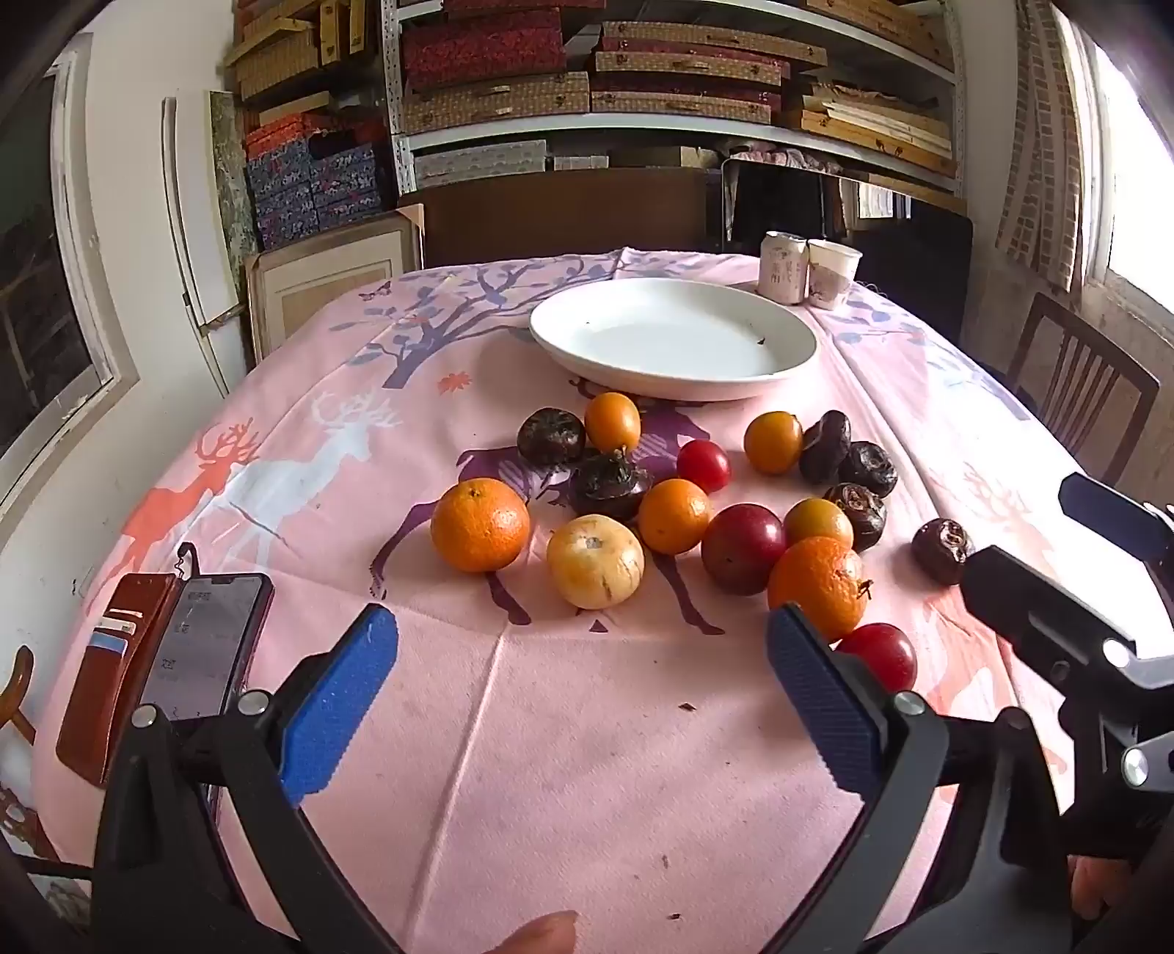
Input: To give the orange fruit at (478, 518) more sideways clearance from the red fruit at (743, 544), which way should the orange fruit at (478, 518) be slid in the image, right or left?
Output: Left.
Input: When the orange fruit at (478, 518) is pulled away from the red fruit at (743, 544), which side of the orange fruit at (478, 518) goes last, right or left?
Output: Right.
